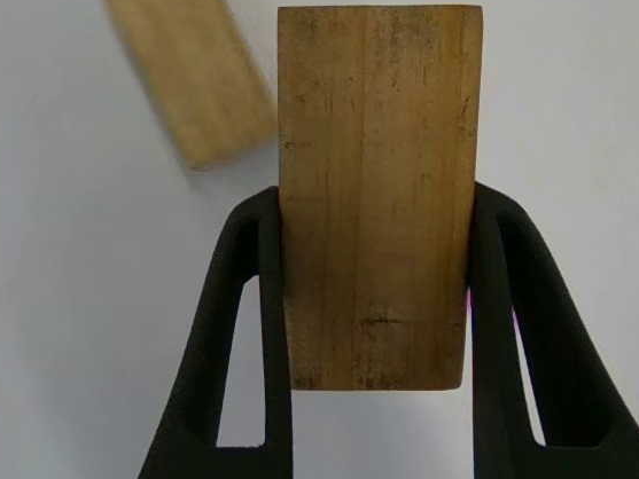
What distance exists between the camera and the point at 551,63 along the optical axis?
0.259 metres

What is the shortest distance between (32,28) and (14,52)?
0.010m

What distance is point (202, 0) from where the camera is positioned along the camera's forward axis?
209mm

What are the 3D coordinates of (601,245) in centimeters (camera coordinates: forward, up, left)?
(26.2, -0.2, -9.9)

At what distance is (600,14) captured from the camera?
0.260 m

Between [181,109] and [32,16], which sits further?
[32,16]

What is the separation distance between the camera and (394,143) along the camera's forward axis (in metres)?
0.122

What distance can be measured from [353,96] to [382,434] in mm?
165

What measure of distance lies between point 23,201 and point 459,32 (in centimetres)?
18.1

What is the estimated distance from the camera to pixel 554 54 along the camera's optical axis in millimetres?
259

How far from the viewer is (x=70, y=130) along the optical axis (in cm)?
24.9

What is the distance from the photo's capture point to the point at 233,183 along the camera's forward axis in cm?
25.4

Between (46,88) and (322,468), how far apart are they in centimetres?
16.1

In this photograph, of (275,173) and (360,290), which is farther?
(275,173)

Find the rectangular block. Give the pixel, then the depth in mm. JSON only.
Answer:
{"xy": [379, 195], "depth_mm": 125}

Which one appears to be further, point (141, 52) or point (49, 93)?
point (49, 93)

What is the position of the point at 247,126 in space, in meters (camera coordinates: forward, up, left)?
(0.211, 0.032, 0.021)

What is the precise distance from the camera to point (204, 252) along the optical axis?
25.4 centimetres
